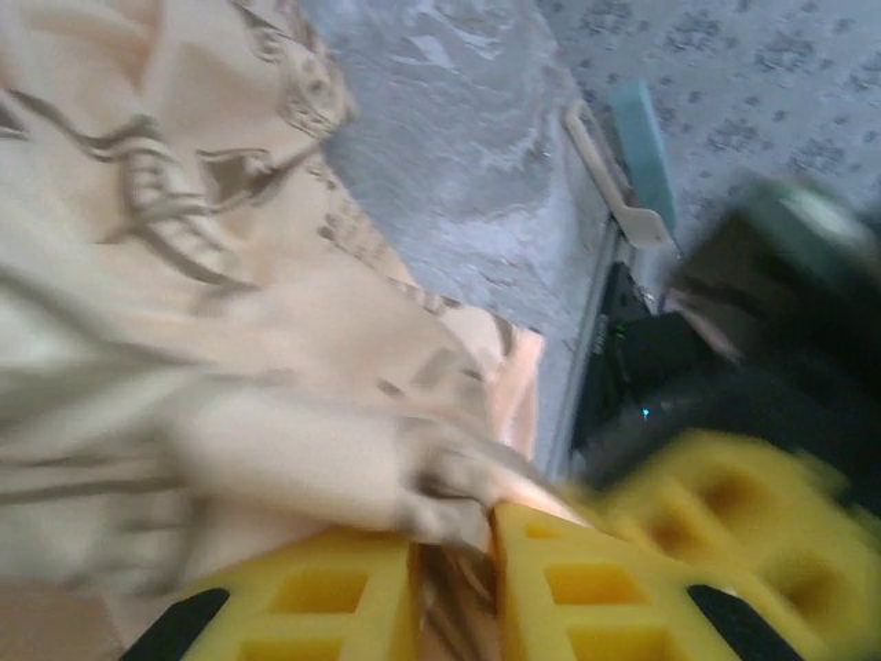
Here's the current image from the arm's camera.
wrist-cam end effector alignment to the cloth located at <245, 255>	Left by 2.5 inches, up by 0.9 inches.
